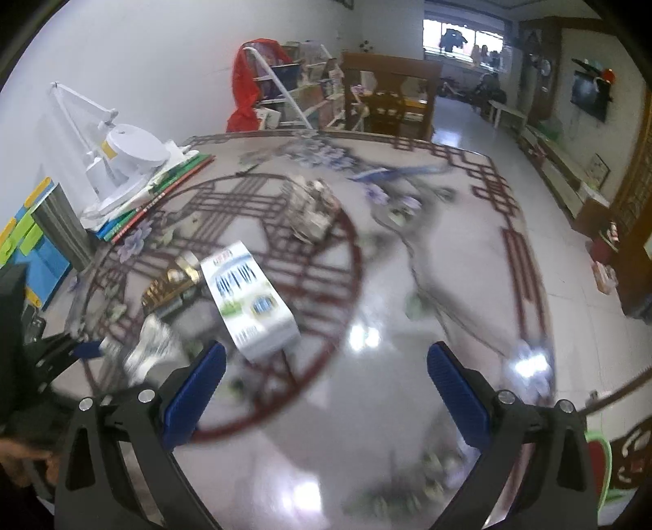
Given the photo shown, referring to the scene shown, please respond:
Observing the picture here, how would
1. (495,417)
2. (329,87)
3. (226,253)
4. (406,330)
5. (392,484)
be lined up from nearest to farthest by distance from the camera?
(495,417), (392,484), (406,330), (226,253), (329,87)

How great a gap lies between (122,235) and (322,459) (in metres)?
0.466

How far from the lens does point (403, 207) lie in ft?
1.086

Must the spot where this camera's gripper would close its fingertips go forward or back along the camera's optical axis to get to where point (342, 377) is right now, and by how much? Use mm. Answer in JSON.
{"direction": "forward", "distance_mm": 68}

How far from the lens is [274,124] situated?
35.31 inches

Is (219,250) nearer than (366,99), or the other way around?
(219,250)

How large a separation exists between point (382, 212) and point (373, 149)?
214mm

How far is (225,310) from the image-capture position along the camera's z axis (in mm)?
198

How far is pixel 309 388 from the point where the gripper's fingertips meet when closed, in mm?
87

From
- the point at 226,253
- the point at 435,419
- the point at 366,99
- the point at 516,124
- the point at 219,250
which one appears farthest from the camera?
the point at 516,124

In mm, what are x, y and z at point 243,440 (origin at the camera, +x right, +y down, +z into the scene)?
(-68, 135, 164)

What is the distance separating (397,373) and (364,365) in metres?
0.030

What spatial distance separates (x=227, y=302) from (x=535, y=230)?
2054 mm

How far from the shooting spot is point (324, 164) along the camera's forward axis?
1.378 feet

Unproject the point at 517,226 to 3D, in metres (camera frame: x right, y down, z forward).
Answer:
(0.297, -0.074, 0.300)

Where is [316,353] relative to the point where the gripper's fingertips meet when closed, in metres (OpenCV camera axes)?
(-0.010, 0.032, 0.083)

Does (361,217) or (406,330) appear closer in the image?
(406,330)

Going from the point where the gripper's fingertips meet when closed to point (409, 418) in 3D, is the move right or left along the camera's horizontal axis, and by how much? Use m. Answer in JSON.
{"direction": "right", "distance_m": 0.066}

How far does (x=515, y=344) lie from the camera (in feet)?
0.639

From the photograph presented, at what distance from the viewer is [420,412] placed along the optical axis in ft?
0.563

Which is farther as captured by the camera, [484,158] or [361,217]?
[484,158]

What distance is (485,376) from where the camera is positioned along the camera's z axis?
181 millimetres

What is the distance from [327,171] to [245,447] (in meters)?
0.405

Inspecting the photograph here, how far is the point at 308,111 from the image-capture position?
0.982m

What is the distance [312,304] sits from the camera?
9.59 inches

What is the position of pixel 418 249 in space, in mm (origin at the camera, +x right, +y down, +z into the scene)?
(109, -29, 280)

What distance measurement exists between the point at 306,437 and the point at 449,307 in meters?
0.181
